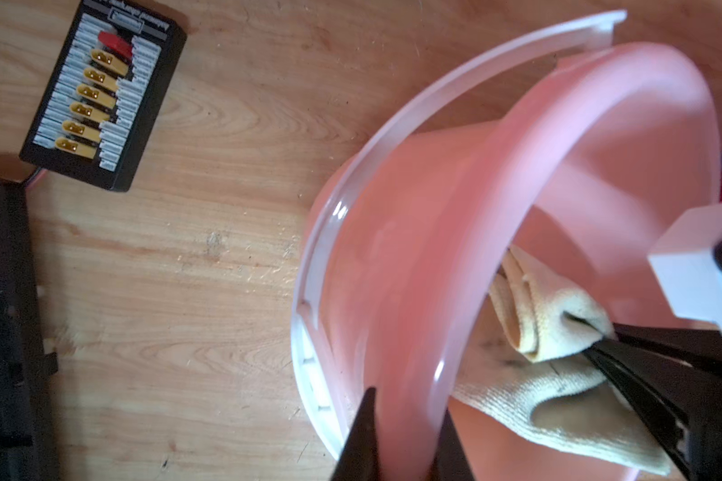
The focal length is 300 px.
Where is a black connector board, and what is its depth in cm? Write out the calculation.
Position in the image: (122, 47)
Endpoints: (71, 177), (140, 5)
Size in the image = sqrt((140 - 71)**2 + (177 - 5)**2) = 185 px
Actual size ~ 14.3 cm
Depth = focal length * actual size / size in the image = 300 * 14.3 / 185 = 23.2 cm
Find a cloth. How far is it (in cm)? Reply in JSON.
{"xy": [528, 380], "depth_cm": 16.9}
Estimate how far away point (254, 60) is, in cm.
28.3
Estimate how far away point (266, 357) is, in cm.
29.0
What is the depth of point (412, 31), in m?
0.31
